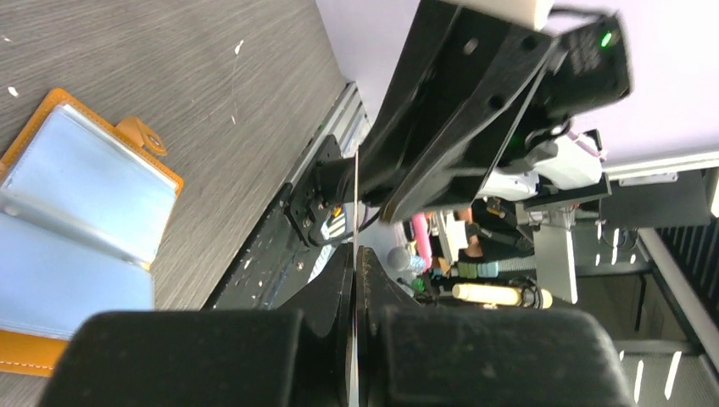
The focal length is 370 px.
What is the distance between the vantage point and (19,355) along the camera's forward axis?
0.156 m

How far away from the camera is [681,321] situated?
3.885 m

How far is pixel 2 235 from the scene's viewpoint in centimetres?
17.1

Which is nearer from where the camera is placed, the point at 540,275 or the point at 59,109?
the point at 59,109

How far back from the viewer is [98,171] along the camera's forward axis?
22.7 centimetres

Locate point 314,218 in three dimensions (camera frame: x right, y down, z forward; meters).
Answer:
(-0.058, 0.018, 0.479)

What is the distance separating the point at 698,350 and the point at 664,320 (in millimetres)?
494

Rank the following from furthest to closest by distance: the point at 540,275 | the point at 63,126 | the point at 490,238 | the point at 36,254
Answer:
1. the point at 490,238
2. the point at 540,275
3. the point at 63,126
4. the point at 36,254

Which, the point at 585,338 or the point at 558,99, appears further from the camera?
the point at 558,99

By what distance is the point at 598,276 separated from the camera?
4935 mm

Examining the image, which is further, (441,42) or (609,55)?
(609,55)

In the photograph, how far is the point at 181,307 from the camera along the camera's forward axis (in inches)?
11.16

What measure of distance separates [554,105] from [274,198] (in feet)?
0.998

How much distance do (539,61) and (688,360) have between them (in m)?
5.155

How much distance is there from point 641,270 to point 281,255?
562.2 centimetres

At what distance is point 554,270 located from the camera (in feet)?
3.259

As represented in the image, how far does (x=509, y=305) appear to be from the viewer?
2.465 ft

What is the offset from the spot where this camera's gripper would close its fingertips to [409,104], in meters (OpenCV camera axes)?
(0.029, -0.070, 0.041)

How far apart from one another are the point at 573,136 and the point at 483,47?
284 mm

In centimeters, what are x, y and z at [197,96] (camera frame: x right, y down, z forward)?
(-14.7, -9.8, 33.1)

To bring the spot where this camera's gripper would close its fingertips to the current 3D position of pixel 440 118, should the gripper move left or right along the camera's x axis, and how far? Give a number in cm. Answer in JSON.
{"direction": "right", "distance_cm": 4.9}

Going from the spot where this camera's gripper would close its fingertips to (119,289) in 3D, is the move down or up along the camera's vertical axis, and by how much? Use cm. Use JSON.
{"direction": "down", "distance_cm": 3.1}

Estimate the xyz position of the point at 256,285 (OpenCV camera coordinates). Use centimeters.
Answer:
(-10.5, 8.2, 37.2)

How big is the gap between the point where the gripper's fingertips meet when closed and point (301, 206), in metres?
0.319

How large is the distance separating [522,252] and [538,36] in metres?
1.505

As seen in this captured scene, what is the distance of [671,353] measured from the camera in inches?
152.72

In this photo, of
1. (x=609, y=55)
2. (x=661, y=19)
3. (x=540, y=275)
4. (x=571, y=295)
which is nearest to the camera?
(x=609, y=55)
